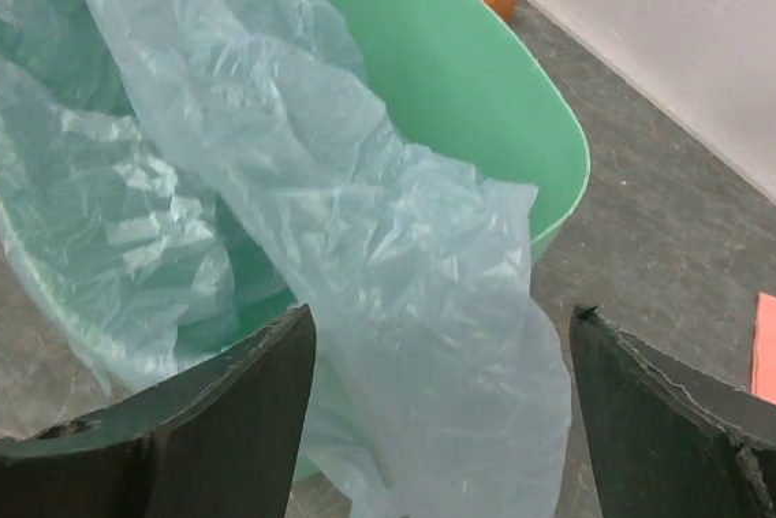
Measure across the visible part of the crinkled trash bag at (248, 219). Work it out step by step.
Real size ≈ 11.8 cm
Edges: (91, 366), (378, 99)
Apparent size = sqrt((378 - 91)^2 + (366 - 99)^2) = 392 px
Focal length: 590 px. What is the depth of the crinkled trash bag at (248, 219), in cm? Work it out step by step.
Distance from the camera = focal length * real size / apparent size = 590 * 11.8 / 392 = 17.8 cm
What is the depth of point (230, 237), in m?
0.213
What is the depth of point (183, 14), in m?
0.202
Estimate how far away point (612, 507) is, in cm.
11.3
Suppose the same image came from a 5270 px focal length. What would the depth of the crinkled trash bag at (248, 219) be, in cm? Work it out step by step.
Distance from the camera = focal length * real size / apparent size = 5270 * 11.8 / 392 = 158.6 cm
